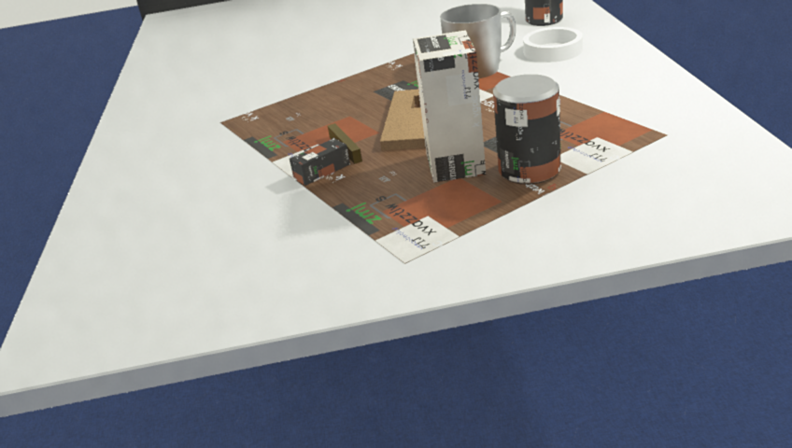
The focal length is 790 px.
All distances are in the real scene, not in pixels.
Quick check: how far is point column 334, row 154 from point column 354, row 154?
3 centimetres.
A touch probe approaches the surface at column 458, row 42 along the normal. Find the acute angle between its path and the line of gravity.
0 degrees.
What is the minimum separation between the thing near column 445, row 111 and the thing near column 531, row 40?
30 centimetres.
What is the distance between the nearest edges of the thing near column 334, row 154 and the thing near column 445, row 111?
10 centimetres.
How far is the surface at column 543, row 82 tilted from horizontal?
0 degrees.
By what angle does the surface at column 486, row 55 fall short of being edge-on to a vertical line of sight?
7 degrees.
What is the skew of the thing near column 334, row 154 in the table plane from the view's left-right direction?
39 degrees.
